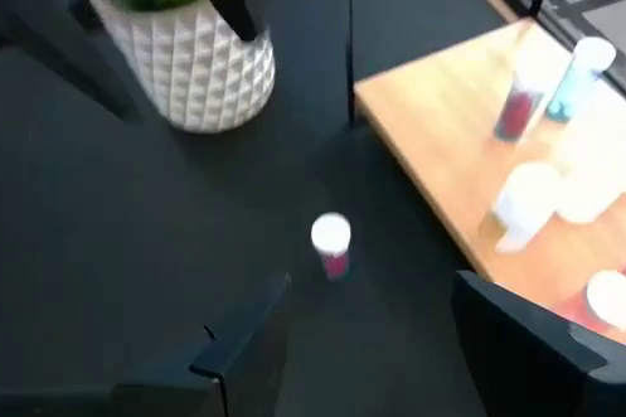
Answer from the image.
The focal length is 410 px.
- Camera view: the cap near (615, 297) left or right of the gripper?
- right
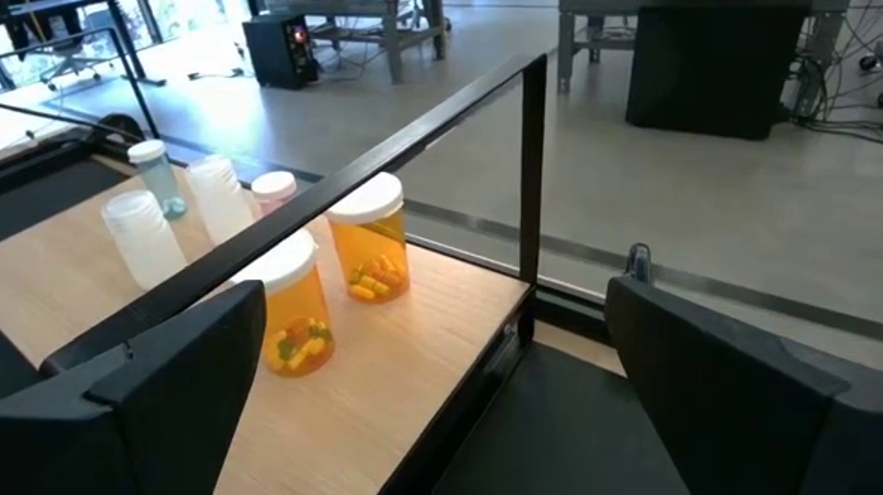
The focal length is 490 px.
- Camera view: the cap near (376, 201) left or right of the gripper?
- left
